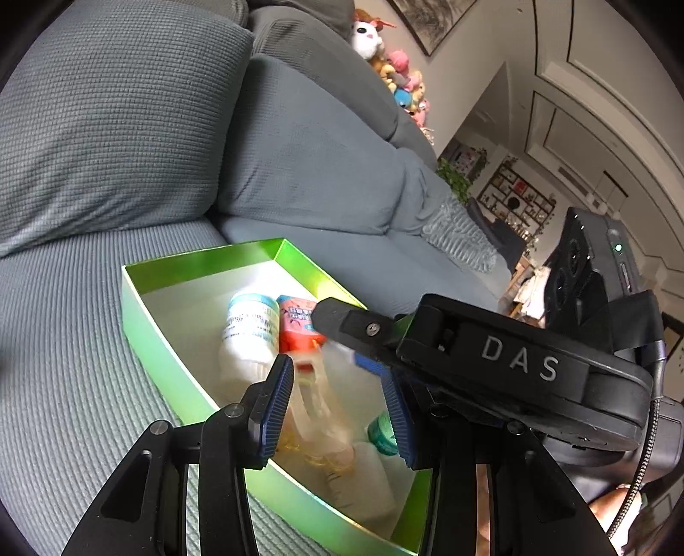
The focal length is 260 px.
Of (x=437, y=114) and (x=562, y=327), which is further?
(x=437, y=114)

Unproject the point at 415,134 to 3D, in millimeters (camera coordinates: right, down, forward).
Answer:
(360, -740, 1041)

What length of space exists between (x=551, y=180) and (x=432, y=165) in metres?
3.425

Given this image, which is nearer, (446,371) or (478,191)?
(446,371)

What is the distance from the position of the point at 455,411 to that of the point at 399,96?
50.70 inches

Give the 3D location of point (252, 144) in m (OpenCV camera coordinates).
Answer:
(-0.153, -0.263, 0.399)

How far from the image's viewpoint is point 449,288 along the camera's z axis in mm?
873

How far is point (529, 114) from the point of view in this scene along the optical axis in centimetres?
203.2

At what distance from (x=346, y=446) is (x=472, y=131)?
16.057ft

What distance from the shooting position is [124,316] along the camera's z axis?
16.0 centimetres

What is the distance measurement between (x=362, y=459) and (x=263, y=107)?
52.0 cm

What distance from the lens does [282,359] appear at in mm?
110

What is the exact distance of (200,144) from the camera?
0.951 ft

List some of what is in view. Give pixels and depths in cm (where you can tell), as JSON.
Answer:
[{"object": "grey sofa seat", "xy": [64, 364]}, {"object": "green box", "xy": [145, 324], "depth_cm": 13.5}, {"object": "green-capped container", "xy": [380, 432], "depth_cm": 19.1}]

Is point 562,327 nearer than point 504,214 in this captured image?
Yes

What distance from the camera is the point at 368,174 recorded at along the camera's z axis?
2.235ft

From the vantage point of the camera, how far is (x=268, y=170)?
1.464ft

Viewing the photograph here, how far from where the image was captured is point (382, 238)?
2.952ft
